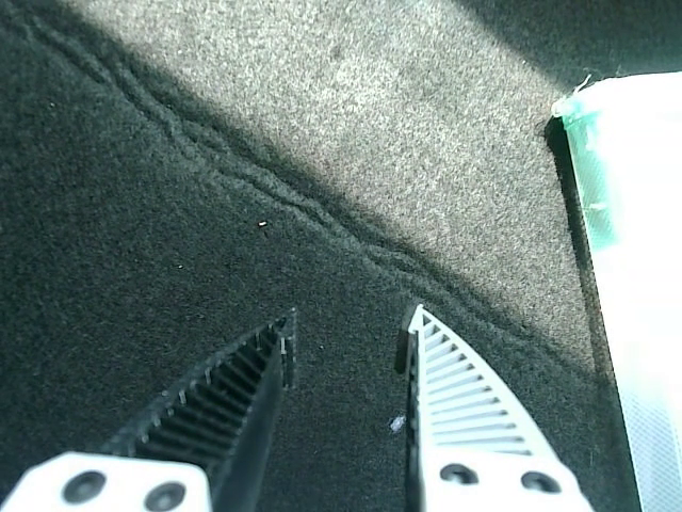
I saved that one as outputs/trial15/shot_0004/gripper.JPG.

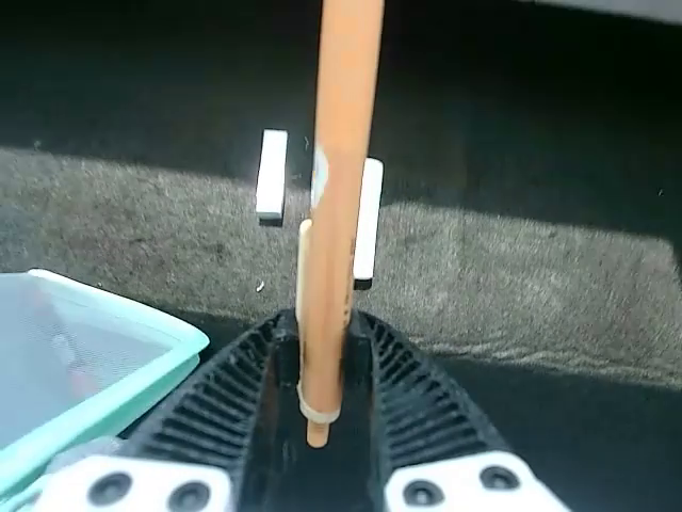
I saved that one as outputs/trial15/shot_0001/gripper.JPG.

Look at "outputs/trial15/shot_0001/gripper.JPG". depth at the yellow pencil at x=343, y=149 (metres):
0.101
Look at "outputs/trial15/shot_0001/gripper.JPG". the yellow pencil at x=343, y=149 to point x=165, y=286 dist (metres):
0.255
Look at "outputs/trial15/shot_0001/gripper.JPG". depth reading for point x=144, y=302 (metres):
0.316
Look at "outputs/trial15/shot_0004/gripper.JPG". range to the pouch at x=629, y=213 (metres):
0.201
